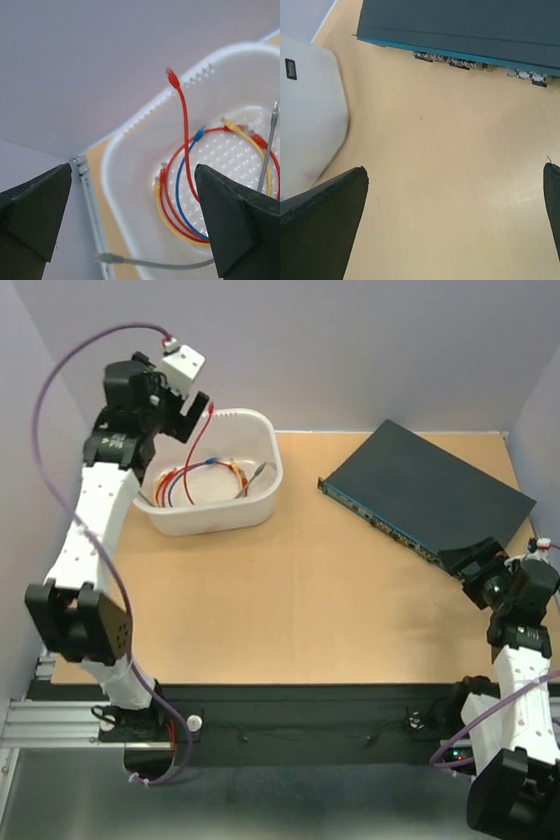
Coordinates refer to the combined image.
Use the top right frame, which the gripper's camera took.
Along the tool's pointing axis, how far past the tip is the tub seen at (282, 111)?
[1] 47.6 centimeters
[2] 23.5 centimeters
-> 2
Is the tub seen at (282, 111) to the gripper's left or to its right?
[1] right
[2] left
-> 2
